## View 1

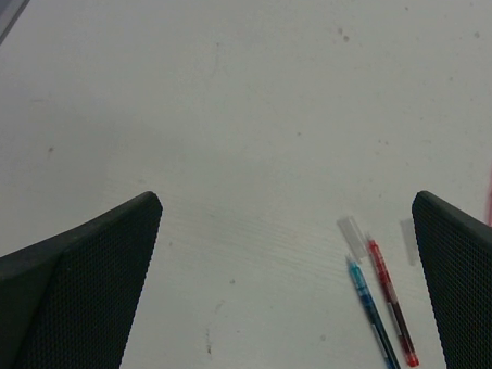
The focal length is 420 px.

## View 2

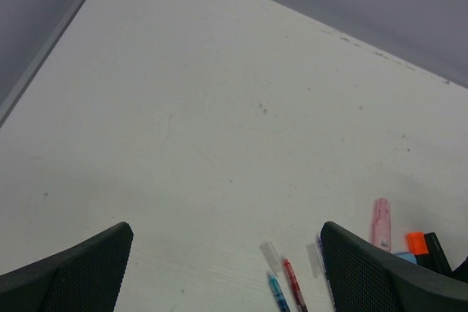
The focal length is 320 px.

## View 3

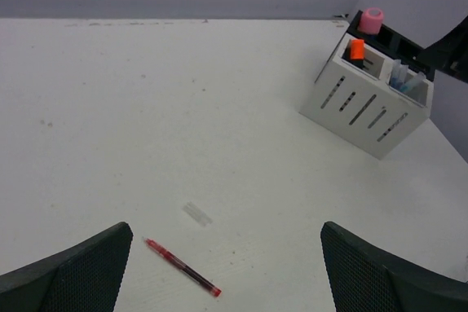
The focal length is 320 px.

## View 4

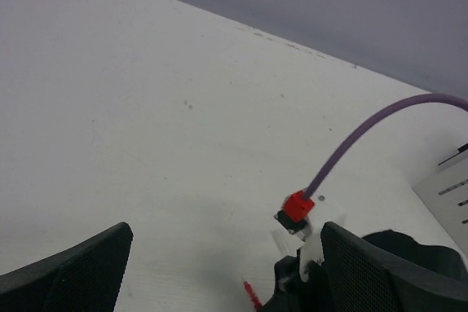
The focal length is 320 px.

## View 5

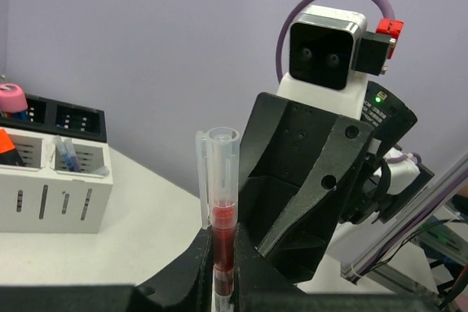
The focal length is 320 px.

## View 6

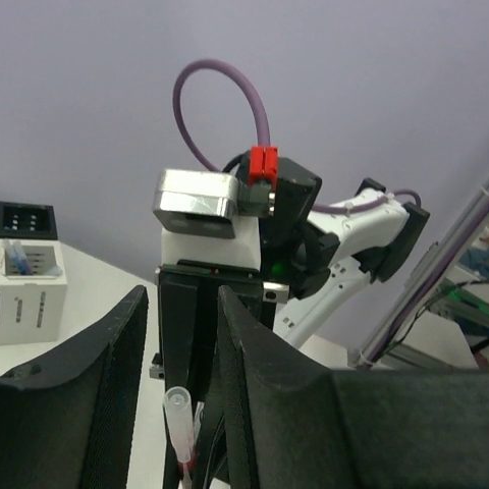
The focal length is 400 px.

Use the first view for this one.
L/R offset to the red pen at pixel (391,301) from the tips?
I'd say 3.5 inches right.
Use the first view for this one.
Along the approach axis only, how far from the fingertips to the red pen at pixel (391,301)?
2.9 inches in the pointing direction.
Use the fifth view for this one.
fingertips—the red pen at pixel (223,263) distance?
I estimate 0.4 inches.
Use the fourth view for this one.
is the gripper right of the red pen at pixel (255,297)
No.
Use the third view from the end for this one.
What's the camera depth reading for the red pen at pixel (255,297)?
About 15.7 inches.
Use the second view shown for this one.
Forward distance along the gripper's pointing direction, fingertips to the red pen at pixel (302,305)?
Roughly 3.0 inches.
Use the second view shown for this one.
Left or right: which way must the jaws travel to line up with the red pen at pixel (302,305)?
It's right for the red pen at pixel (302,305).
